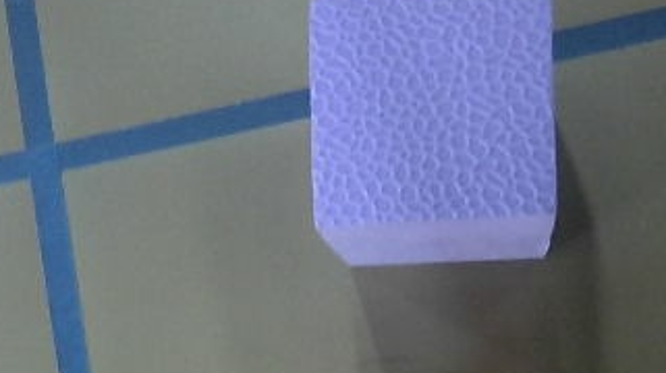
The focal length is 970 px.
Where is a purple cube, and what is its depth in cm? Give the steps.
Location: (434, 121)
Edges: (313, 127), (553, 120)
Size in pixels = sqrt((553 - 313)**2 + (127 - 120)**2) = 240 px
True size ~ 5.8 cm
Depth = focal length * true size / size in pixels = 970 * 5.8 / 240 = 23.4 cm
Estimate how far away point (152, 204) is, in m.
0.305
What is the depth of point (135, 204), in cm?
30.6
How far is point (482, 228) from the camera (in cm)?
24.1
